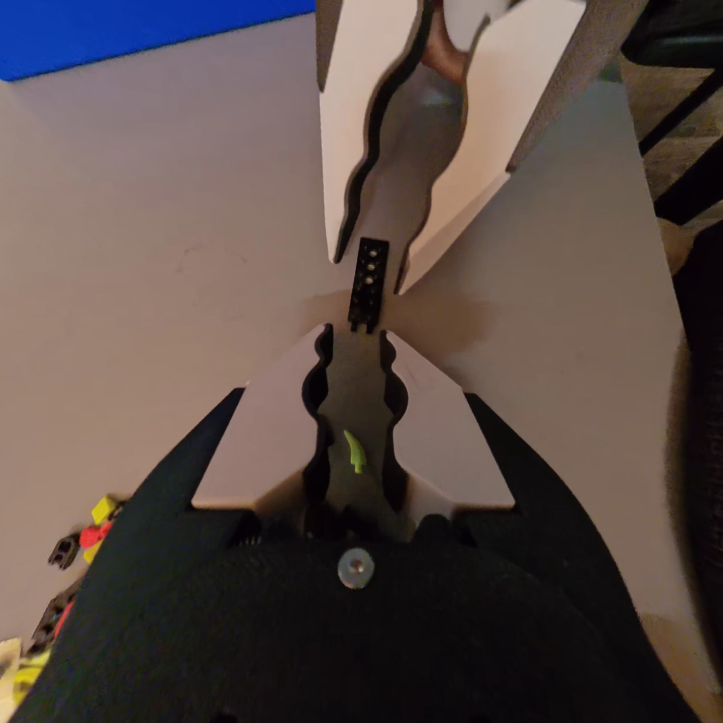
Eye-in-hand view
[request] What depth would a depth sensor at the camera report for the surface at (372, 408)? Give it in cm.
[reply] 15.6 centimetres.
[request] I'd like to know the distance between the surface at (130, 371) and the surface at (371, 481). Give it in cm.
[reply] 13.3 centimetres.
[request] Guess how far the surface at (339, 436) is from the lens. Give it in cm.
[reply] 15.3 centimetres.
